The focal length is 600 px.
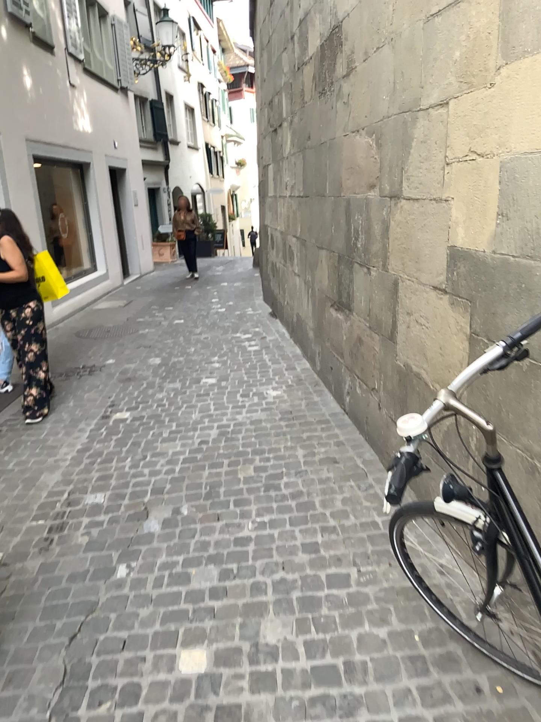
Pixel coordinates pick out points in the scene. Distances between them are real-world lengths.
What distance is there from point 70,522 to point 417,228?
7.00 feet

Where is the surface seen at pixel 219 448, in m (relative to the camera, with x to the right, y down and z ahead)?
(-0.30, 0.57, 3.61)

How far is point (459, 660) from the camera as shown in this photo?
73.6 inches

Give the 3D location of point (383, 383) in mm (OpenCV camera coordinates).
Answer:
(587, 157, 3113)

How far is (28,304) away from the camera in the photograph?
4.28 meters

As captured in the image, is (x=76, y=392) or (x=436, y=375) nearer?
(x=436, y=375)

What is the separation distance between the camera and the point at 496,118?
188 cm

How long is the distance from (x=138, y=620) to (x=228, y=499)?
87cm

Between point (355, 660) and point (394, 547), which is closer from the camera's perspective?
point (394, 547)

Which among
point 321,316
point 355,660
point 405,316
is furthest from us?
point 321,316

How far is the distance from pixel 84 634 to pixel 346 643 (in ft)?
3.08

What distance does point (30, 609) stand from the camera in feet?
7.75

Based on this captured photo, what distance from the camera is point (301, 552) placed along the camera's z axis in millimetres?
2514

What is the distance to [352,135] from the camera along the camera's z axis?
3.31 meters

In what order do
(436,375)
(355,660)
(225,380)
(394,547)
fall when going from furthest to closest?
(225,380) → (436,375) → (355,660) → (394,547)

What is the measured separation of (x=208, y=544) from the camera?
2639 millimetres

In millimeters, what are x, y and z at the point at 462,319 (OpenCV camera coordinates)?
(694, -124, 2176)

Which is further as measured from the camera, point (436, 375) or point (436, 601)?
point (436, 375)

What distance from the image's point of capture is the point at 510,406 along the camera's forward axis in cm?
186

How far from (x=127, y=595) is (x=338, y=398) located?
2148 millimetres

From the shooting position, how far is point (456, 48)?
6.88 feet

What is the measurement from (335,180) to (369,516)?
2.10 m

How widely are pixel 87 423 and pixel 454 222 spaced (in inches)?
117
